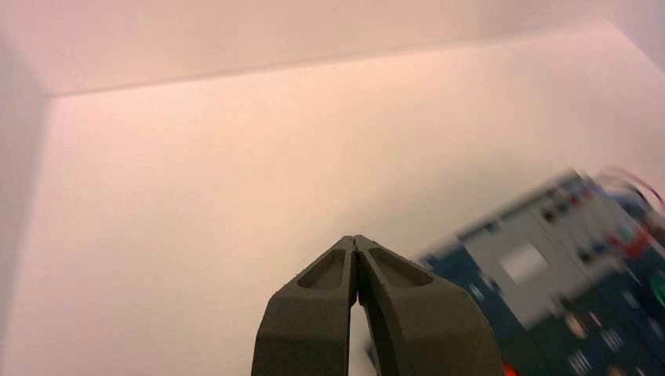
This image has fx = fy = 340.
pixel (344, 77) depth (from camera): 60 cm
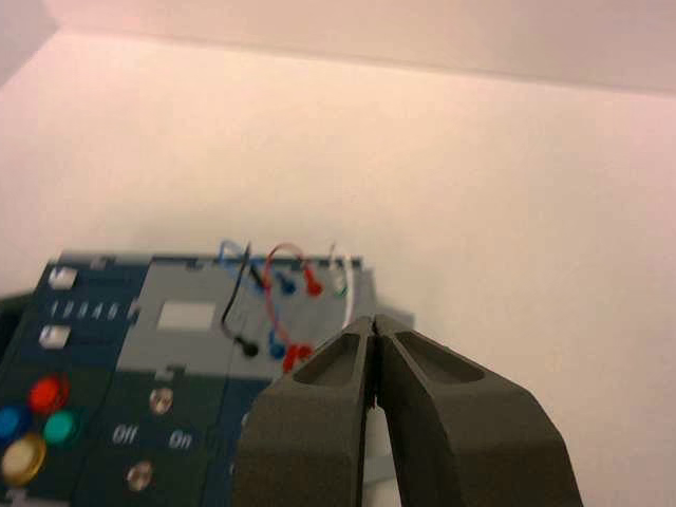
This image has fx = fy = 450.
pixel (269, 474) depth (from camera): 7 cm
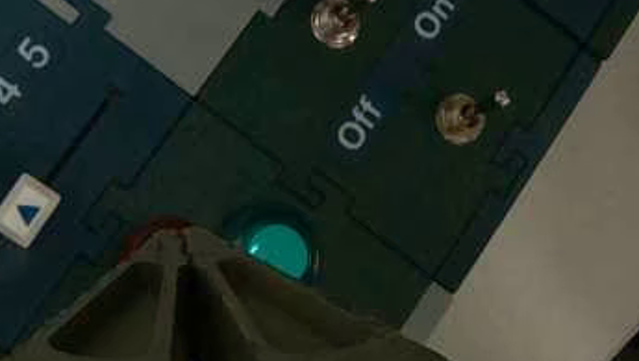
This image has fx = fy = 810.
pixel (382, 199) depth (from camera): 28 cm
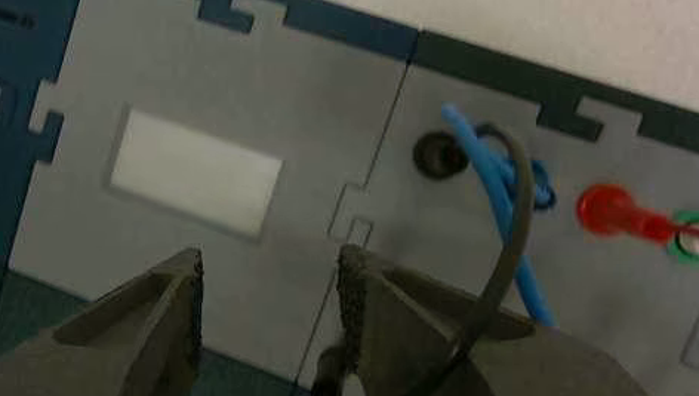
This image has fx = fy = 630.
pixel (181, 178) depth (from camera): 18 cm
